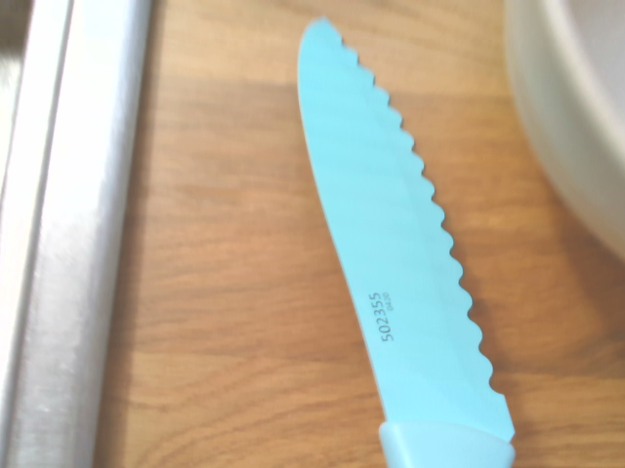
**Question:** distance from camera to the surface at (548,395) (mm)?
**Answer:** about 199mm

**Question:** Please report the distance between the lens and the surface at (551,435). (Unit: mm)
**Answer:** about 197mm

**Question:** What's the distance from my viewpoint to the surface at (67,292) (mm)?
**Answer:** about 191mm

